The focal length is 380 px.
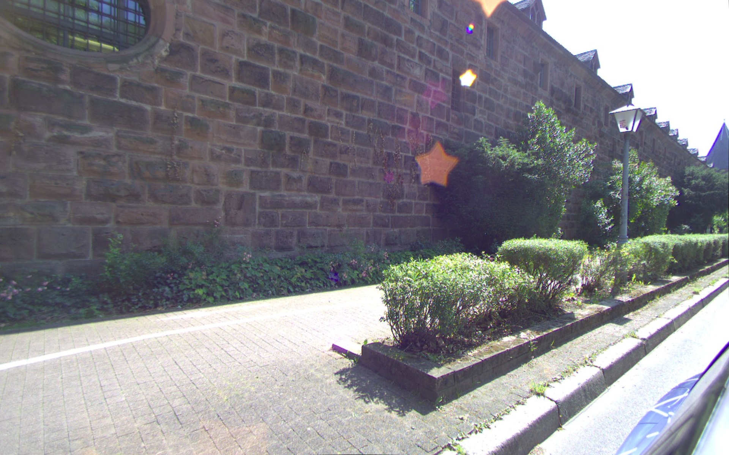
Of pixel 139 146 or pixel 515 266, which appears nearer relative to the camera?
pixel 515 266

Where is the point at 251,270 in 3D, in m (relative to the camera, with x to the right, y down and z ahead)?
(-1.80, 0.75, 6.27)

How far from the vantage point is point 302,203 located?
8.26 metres

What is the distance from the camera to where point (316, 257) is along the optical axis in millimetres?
7352

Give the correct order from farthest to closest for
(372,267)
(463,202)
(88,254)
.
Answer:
(463,202), (372,267), (88,254)

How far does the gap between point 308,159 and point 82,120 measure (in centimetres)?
403

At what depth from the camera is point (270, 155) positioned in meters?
7.74

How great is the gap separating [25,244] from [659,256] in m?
11.0

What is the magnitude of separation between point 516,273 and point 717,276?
8.28m

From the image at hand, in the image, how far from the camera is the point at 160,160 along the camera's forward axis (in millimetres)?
6377

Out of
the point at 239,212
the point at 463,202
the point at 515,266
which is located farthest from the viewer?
the point at 463,202

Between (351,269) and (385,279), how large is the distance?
2.66 ft

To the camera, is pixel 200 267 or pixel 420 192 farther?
pixel 420 192

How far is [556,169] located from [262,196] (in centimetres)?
961

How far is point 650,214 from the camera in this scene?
70.6ft

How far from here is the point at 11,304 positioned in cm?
447

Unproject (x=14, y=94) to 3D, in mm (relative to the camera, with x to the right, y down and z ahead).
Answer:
(-4746, -1709, 5178)

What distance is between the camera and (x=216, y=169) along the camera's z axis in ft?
23.1

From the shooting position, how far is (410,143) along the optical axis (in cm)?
1055

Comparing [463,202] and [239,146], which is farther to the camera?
[463,202]

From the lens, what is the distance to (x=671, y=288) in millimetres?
7363

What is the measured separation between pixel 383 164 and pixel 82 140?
6350mm

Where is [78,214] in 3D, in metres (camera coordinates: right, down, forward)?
(-4.23, -0.13, 5.67)
